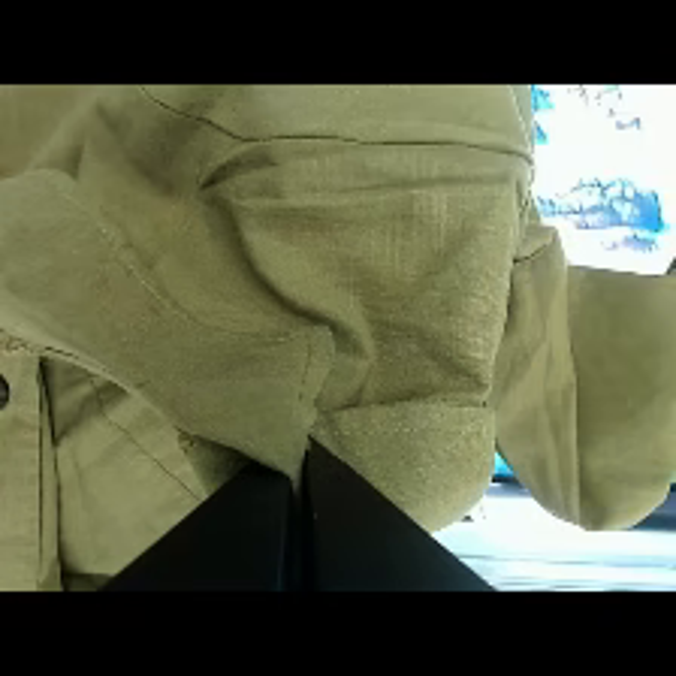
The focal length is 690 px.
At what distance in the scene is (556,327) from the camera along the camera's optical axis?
1.092 ft

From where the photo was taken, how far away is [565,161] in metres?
0.31

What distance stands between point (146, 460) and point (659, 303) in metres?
0.26

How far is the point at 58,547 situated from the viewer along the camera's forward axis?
384 mm

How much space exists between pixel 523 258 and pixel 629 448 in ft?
0.34

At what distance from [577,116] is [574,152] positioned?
0.01 m

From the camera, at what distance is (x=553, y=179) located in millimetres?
317

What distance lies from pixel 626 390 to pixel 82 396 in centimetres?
26.8

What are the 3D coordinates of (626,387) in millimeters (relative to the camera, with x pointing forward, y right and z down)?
(329, 158, 6)

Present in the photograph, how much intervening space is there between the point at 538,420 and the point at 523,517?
57mm

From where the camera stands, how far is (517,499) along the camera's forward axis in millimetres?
365

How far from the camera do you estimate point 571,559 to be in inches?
14.54

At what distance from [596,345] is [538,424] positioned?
0.154 ft

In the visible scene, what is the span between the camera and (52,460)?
1.172 ft

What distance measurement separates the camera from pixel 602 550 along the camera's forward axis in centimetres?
36.6

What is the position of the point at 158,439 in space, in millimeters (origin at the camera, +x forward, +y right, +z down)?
(359, -70, 33)

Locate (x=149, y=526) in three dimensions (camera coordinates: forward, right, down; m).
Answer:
(0.380, -0.079, 0.083)

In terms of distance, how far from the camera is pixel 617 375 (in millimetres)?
330
